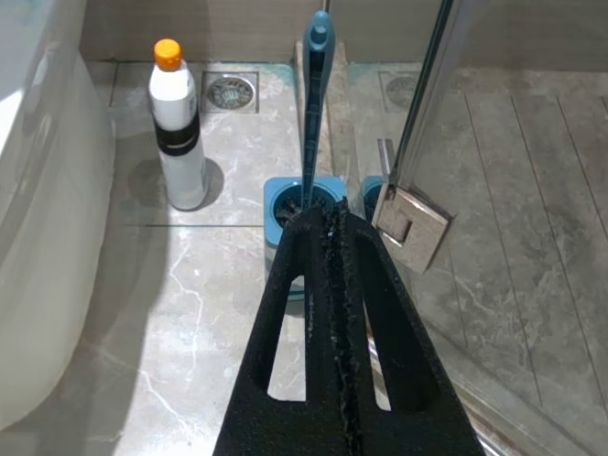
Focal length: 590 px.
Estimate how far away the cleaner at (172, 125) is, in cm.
69.7
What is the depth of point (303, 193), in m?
0.633
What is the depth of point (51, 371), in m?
0.701
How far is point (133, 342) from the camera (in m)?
0.742
